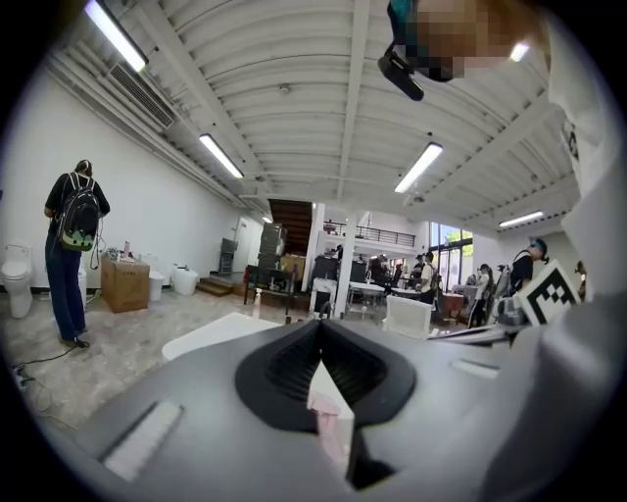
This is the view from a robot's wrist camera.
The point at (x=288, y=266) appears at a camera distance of three hundred twenty-seven centimetres.
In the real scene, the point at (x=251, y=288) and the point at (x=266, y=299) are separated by forty-four centimetres, point to point.
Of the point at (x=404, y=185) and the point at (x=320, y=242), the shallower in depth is the point at (x=404, y=185).
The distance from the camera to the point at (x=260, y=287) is three hundred ten centimetres.
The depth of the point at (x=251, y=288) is two hundred ninety-six centimetres.
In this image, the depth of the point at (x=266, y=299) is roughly three hundred fourteen centimetres.
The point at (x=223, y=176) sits three hundred six centimetres from the camera.
